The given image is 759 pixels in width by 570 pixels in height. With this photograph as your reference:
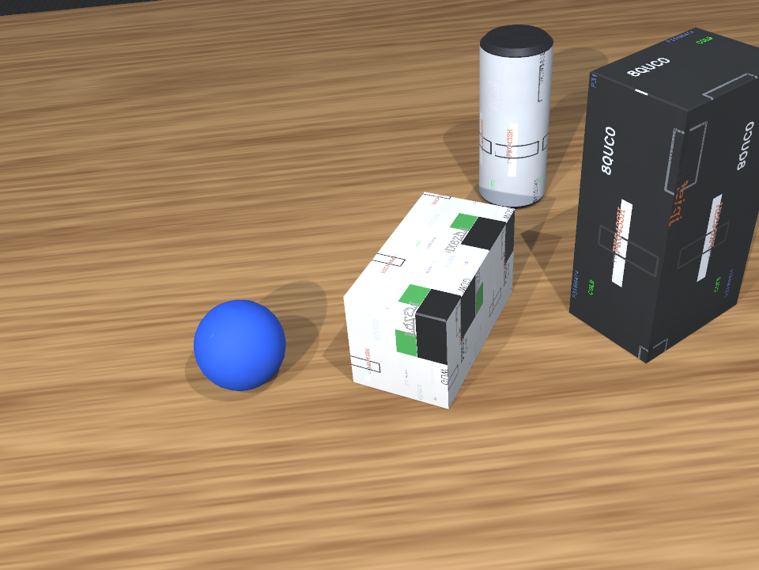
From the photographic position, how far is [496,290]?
0.564 meters

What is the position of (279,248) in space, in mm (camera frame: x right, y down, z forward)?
(-78, -29, 669)

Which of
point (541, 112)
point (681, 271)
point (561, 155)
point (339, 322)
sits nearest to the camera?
point (681, 271)

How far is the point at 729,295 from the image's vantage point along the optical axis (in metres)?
0.566

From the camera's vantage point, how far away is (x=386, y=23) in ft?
3.356

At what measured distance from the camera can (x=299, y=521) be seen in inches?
18.27

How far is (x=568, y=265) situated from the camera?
627 millimetres

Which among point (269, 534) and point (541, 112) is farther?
point (541, 112)

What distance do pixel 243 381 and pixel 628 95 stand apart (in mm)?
274

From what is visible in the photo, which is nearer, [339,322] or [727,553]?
[727,553]

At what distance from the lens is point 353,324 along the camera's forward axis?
1.685 ft

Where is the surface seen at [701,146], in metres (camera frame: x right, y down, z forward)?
(0.171, -0.074, 0.458)

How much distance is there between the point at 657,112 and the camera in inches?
17.74

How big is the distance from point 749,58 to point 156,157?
523 millimetres

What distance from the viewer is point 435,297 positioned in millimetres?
495

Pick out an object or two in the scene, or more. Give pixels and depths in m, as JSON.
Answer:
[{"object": "box", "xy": [666, 190], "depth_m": 0.467}, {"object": "ball", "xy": [239, 345], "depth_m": 0.510}]

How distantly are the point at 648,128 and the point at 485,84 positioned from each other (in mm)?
198

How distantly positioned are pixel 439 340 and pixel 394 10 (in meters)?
0.673
